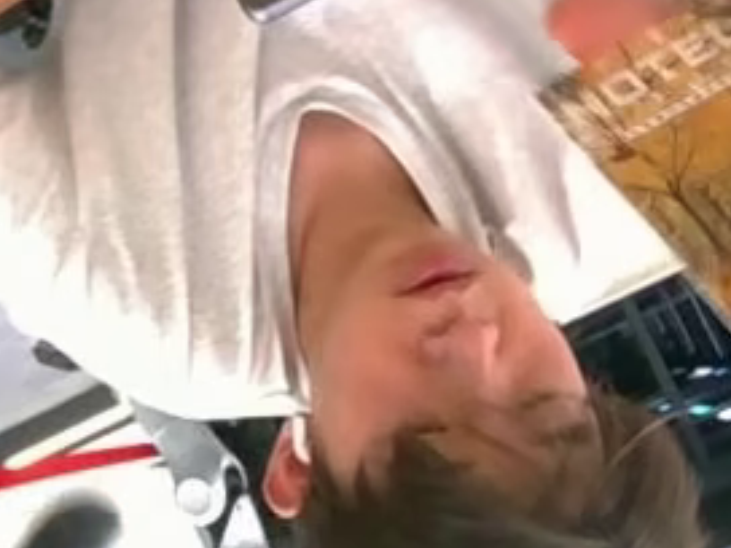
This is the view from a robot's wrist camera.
Question: Is the surface at [44, 200] or is the surface at [213, 468] the farther one from the camera?
1) the surface at [44, 200]
2) the surface at [213, 468]
Answer: 2) the surface at [213, 468]

Question: In this picture, how far from the camera is the surface at [162, 170]?
1) 295.4 cm
2) 172.2 cm
3) 100.4 cm
4) 58.5 cm
Answer: 4) 58.5 cm

Question: Let me know whether the surface at [388, 151] is farther from the camera than 33 cm.
1) No
2) Yes
Answer: 2) Yes

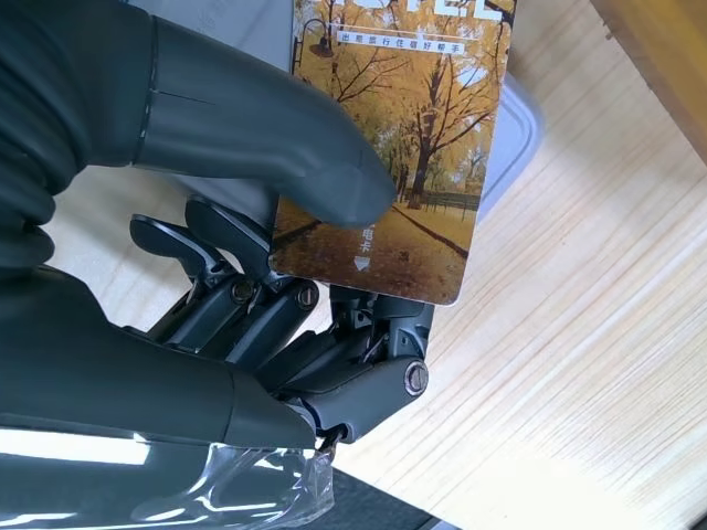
Question: Is the surface at [101, 178] or is the surface at [671, 328] the farther one from the camera?
1) the surface at [101, 178]
2) the surface at [671, 328]
Answer: 2) the surface at [671, 328]

Question: In this picture, how far from the camera is the surface at [625, 119]?
1) 6.5 cm
2) 21.5 cm
3) 11.8 cm
4) 3.6 cm
Answer: 2) 21.5 cm

Question: Let me know whether the surface at [470, 311] is farther from the camera than 60 cm.
1) Yes
2) No
Answer: 2) No

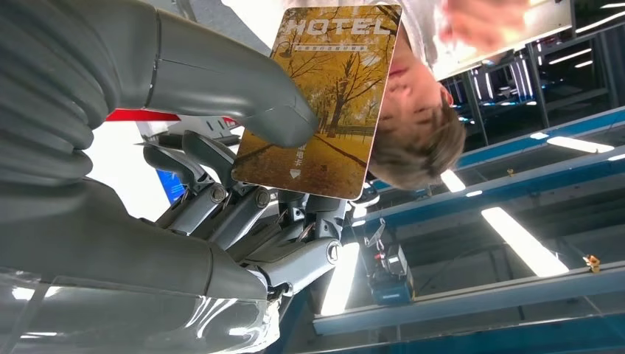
Question: Is the surface at [335, 175] or is the surface at [467, 305] the farther one from the camera?
1) the surface at [467, 305]
2) the surface at [335, 175]
Answer: 1) the surface at [467, 305]

Question: In this picture, how far from the camera is the surface at [505, 287]?
1) 119.9 cm
2) 41.1 cm
3) 70.2 cm
4) 204.8 cm
Answer: 4) 204.8 cm

Question: Let me know whether the surface at [533, 29] is farther from the camera than 140 cm.
1) Yes
2) No
Answer: 1) Yes

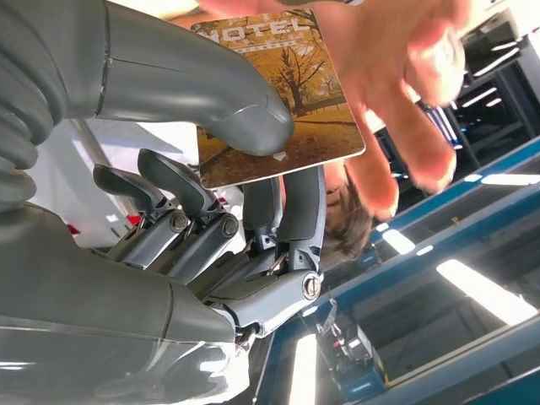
Question: Is the surface at [493, 27] or is the surface at [522, 353] the farther one from the camera?
1) the surface at [493, 27]
2) the surface at [522, 353]
Answer: 1) the surface at [493, 27]

Question: In this picture, how far from the camera is the surface at [350, 352]?
1) 115.0 cm
2) 206.8 cm
3) 63.9 cm
Answer: 2) 206.8 cm

Question: Let me know whether the surface at [493, 40] is farther from the camera than 100 cm.
1) Yes
2) No
Answer: 1) Yes

